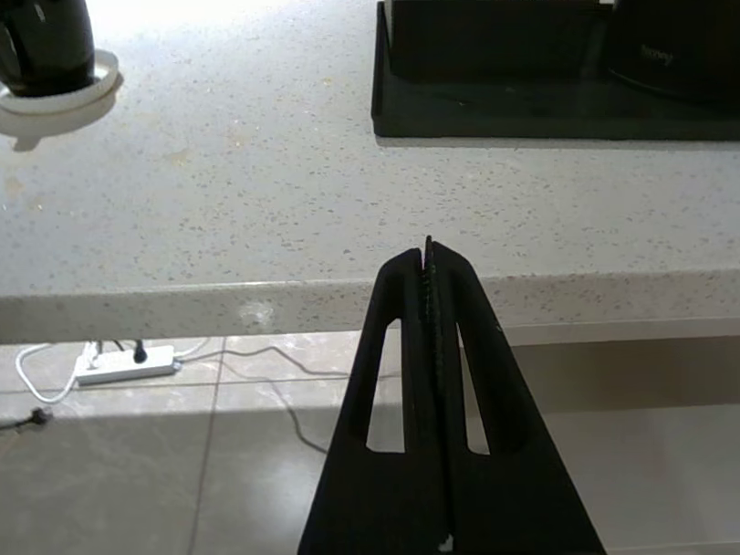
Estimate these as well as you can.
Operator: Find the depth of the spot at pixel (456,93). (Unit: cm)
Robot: 46.4
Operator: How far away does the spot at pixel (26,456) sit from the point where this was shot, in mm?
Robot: 1256
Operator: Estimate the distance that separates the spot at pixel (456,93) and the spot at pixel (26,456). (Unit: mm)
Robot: 1252
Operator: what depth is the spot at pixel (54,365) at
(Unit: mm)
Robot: 1410
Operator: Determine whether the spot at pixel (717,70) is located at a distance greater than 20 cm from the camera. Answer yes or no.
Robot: Yes.
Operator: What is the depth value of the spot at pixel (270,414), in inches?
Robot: 52.2
